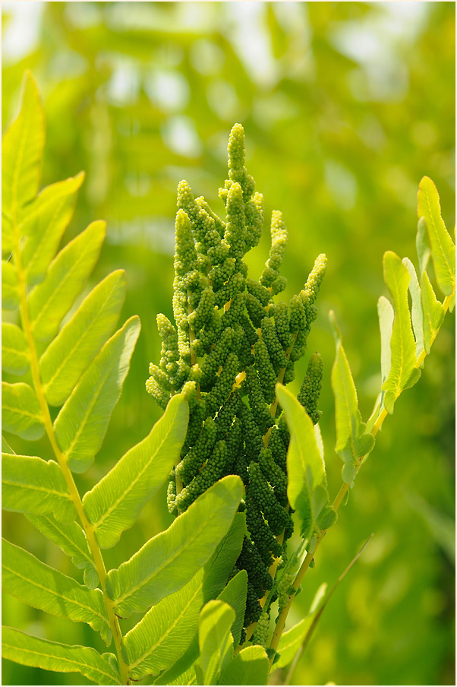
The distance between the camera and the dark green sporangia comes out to 261 mm.
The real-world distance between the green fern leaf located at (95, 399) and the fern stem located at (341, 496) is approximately 70 mm.
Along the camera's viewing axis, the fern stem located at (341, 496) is 275 mm out.
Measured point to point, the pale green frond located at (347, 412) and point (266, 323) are 31 mm apart.
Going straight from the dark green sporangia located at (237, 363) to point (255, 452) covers 23 mm.
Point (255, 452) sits 264 mm from the camera.
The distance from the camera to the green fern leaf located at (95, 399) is 259 mm.
